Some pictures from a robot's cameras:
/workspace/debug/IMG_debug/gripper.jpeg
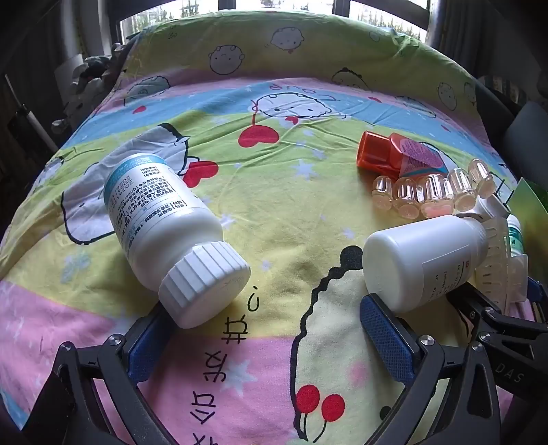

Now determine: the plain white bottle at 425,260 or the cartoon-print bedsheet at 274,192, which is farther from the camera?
cartoon-print bedsheet
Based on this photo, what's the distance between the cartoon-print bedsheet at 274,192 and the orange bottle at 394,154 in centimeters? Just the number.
10.0
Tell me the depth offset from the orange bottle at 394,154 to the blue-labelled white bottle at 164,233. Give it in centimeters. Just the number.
-5.9
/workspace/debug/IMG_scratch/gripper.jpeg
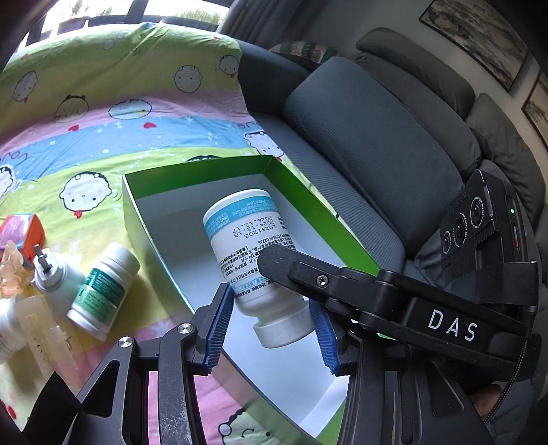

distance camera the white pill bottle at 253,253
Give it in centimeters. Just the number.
11.1
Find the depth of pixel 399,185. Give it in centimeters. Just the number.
53.1
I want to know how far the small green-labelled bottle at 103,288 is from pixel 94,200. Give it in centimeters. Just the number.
13.6
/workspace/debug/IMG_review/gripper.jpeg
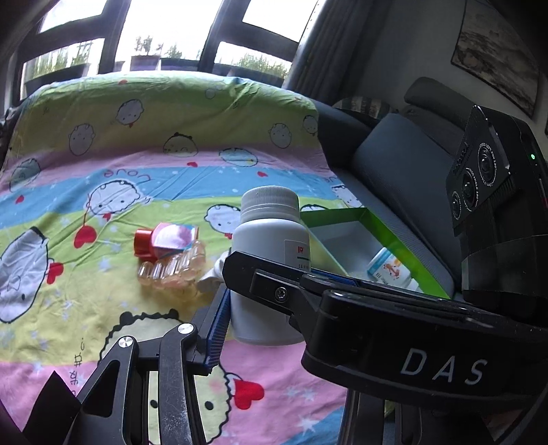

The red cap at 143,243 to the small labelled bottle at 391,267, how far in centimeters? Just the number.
36.3
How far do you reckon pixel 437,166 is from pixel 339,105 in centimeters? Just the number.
59.1
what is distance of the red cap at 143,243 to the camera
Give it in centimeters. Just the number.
21.8
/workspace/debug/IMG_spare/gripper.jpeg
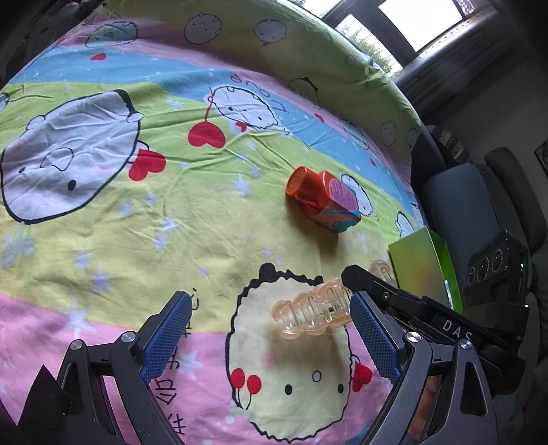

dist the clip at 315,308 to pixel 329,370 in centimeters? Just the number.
7.4
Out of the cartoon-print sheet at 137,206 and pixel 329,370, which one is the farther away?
pixel 329,370
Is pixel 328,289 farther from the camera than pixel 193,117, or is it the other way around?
pixel 193,117
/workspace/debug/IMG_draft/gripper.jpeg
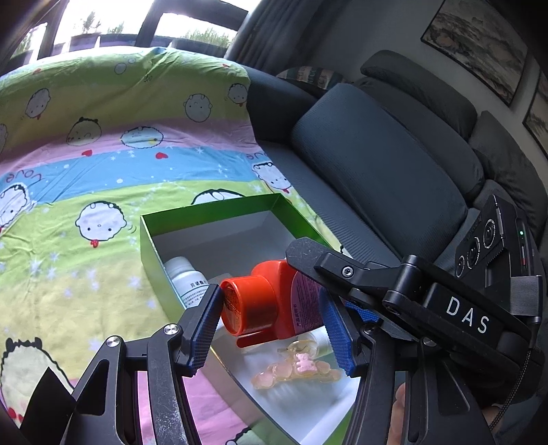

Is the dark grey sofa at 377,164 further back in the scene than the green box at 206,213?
yes
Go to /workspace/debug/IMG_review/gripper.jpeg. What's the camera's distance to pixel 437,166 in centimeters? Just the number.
57.7
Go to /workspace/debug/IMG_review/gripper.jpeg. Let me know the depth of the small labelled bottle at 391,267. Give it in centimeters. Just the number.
30.7
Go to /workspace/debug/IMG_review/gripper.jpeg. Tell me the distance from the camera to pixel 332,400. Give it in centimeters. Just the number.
16.9
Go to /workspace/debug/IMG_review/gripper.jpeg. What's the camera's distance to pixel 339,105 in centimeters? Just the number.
90.7
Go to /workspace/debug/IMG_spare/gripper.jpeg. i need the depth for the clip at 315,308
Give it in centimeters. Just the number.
13.6
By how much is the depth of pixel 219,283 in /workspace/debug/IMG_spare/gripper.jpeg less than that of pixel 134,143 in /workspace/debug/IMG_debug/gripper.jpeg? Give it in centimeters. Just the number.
4.6
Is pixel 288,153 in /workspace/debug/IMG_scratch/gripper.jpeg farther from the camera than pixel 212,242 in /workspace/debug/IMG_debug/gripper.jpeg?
yes
